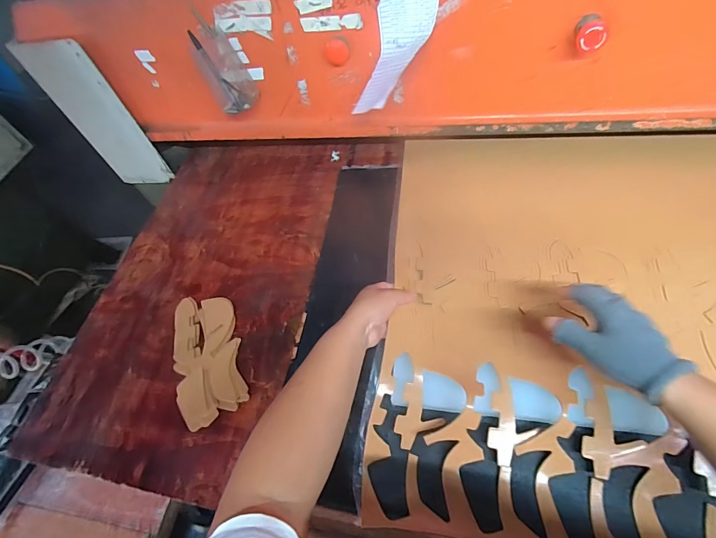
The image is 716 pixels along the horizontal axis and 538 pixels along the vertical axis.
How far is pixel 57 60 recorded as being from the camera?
67.9cm

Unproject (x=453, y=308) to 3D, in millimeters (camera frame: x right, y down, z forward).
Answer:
(136, 56, 532)

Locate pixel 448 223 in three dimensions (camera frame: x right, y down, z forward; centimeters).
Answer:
(15.2, -7.6, 62.2)

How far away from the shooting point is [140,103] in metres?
0.75

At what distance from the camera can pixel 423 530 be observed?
413 millimetres

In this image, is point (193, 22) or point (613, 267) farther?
point (193, 22)

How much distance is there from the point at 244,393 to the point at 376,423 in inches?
8.09

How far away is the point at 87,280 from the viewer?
193.4cm

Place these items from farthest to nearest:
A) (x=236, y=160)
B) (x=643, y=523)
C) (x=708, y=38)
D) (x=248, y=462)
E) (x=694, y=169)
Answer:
(x=236, y=160)
(x=694, y=169)
(x=708, y=38)
(x=643, y=523)
(x=248, y=462)

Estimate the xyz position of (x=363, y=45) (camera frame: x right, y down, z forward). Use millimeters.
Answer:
(9, -352, 586)

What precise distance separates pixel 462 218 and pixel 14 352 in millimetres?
991

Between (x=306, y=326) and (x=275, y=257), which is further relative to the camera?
(x=275, y=257)

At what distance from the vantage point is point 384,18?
546 millimetres

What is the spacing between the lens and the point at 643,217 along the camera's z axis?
1.811ft

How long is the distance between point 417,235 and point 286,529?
442 mm

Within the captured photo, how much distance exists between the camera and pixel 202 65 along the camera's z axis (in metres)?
0.61

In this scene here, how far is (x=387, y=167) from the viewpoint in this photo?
72.3 cm

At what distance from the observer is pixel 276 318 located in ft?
2.00

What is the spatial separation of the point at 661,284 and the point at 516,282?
0.18 meters

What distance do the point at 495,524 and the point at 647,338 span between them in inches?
10.12

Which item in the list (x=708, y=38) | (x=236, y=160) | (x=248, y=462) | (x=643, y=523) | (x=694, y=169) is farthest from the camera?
(x=236, y=160)

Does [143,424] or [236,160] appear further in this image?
[236,160]

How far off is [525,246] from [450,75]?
300mm
